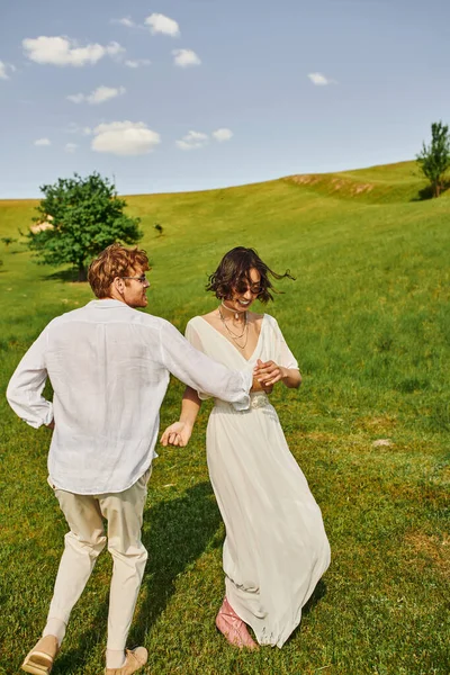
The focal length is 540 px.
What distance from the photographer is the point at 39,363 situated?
3514 mm

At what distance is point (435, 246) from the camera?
2352cm

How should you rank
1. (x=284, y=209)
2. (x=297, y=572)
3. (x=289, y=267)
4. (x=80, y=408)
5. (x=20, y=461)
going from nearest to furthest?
(x=80, y=408) < (x=297, y=572) < (x=20, y=461) < (x=289, y=267) < (x=284, y=209)

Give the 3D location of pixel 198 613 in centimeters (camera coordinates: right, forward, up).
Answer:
(-24, 493, -254)

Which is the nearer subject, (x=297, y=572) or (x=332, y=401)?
(x=297, y=572)

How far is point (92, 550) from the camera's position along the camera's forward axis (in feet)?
12.4

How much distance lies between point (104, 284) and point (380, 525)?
478cm

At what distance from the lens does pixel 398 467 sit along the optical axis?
8281 mm

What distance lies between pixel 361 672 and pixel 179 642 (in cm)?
149

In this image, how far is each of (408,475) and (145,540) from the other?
3986 mm

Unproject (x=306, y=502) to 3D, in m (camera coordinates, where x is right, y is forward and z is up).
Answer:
(0.65, 4.27, -1.32)

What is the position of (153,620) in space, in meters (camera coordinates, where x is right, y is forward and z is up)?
(-0.64, 4.80, -2.54)

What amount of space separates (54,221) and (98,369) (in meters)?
44.3

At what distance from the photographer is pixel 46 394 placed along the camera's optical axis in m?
13.5

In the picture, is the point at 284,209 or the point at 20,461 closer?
the point at 20,461

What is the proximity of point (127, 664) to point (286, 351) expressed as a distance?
2.68 meters

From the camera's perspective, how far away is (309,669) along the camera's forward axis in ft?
13.6

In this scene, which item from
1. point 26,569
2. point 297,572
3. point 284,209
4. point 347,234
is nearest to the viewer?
point 297,572

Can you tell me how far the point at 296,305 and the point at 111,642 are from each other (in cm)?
1778

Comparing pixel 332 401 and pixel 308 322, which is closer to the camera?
pixel 332 401

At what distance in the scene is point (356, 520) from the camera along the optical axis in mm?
6680

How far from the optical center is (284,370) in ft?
14.1

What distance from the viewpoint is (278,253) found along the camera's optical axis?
117ft
